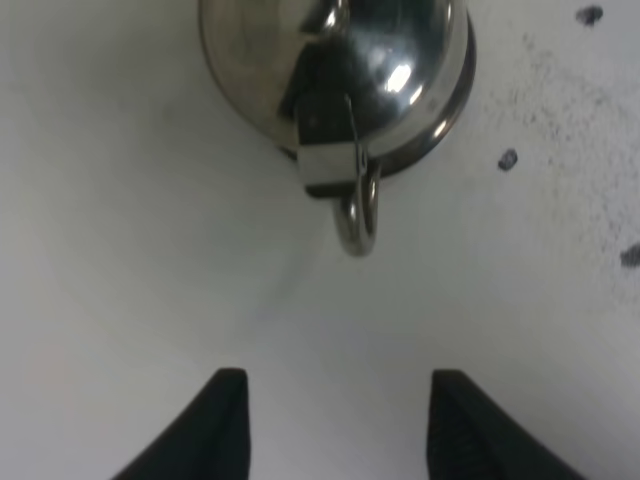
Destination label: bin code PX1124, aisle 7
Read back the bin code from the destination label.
PX1124
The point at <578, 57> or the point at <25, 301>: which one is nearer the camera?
The point at <578, 57>.
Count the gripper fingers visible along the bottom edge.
Two
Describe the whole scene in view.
A shiny, rounded metal object with a small looped tab sits on a pale, whitish surface, partly cut off by the top of the photo. A few small dark marks are on the surface to the right. Two dark gripper fingers reach in from the bottom edge.
